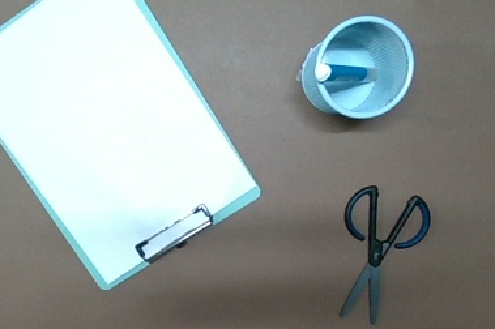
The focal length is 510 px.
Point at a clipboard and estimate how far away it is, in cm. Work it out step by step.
Position in the image: (80, 86)
Edges: (29, 7), (182, 246)
Size in the image = sqrt((182 - 29)^2 + (246 - 7)^2) = 284 px
Physical size ≈ 31.0 cm
Distance = focal length * physical size / size in the image = 510 * 31.0 / 284 = 55.7 cm
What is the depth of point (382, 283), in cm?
59.6
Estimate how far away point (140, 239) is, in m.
0.590
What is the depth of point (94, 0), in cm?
54.3
